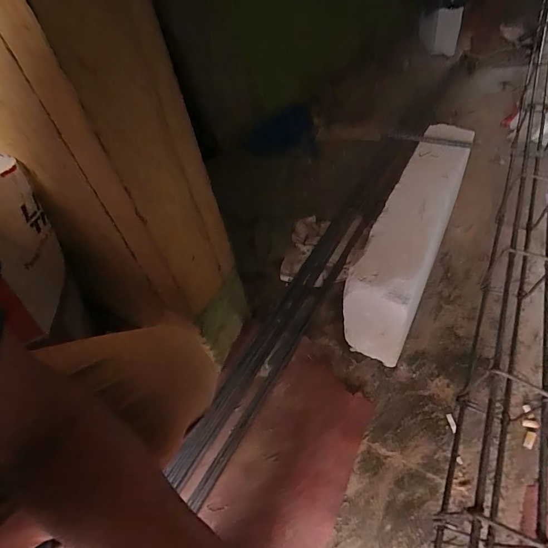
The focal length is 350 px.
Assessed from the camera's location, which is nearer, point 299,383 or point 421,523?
point 421,523

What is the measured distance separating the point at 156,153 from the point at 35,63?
11.8 cm

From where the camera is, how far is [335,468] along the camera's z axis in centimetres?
53.4

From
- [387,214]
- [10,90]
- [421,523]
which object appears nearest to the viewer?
[10,90]

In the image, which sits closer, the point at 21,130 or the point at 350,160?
the point at 21,130

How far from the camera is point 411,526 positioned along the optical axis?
0.476 m

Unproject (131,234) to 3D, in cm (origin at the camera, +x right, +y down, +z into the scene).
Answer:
(-17.6, -4.9, 43.5)

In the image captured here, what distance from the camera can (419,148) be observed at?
0.773 meters

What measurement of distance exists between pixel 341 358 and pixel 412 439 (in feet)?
0.572

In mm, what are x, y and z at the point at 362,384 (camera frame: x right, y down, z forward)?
(157, 196, 626)

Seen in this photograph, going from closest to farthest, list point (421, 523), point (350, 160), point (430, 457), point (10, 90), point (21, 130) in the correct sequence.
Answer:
point (10, 90) < point (21, 130) < point (421, 523) < point (430, 457) < point (350, 160)

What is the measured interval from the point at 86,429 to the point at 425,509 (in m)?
0.457

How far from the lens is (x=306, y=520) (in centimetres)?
49.4

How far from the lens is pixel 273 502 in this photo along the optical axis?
513 mm

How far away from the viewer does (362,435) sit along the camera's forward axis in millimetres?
565

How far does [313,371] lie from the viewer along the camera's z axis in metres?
0.654

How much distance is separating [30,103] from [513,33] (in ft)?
7.371

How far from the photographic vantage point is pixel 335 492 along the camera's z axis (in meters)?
0.511

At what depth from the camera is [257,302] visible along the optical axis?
715 mm

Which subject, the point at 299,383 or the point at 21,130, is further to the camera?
the point at 299,383

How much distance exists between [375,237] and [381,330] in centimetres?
15.1

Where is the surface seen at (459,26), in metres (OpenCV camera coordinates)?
(0.907, -1.208, 1.720)

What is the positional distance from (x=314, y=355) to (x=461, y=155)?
1.666 ft
